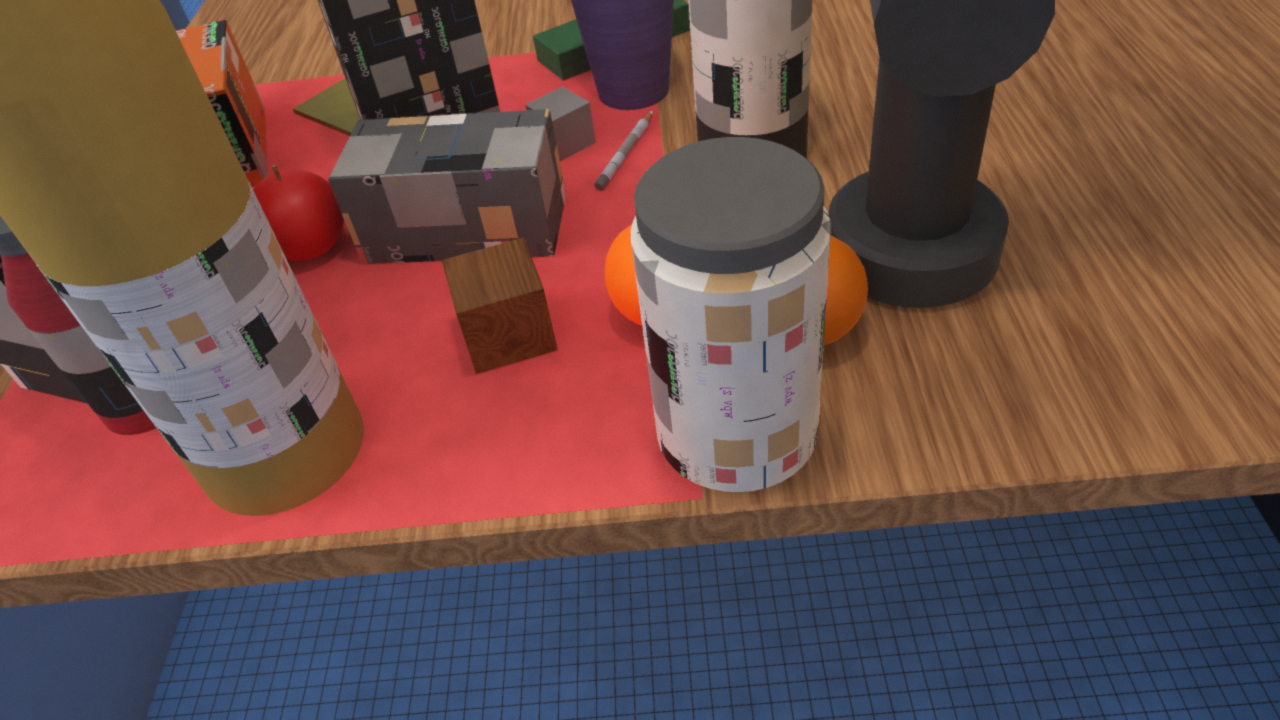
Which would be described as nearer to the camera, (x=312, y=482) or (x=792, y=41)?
(x=312, y=482)

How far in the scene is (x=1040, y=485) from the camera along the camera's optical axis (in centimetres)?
43.5

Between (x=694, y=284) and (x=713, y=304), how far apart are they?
0.036 ft

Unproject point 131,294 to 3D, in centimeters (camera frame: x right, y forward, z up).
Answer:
(-19.9, 35.8, 2.6)

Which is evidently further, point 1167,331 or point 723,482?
point 1167,331

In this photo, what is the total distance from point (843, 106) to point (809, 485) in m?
0.349

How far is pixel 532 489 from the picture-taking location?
1.506 ft

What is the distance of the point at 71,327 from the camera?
1.498 feet

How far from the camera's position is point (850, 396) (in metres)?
0.481

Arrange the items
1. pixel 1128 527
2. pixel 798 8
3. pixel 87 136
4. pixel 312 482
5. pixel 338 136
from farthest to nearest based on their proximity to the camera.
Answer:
1. pixel 1128 527
2. pixel 338 136
3. pixel 798 8
4. pixel 312 482
5. pixel 87 136

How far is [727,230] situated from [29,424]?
0.436 metres

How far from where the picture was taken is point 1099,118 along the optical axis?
0.635 metres

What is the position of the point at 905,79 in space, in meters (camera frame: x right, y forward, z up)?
(0.124, 0.429, 0.131)

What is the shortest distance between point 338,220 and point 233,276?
22.5cm

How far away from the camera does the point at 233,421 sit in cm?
41.6

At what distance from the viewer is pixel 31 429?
525 millimetres

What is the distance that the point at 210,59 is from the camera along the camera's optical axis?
2.168 ft

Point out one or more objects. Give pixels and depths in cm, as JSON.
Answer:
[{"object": "box", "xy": [450, 185], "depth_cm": 55.2}, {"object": "block", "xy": [500, 305], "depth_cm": 49.1}]
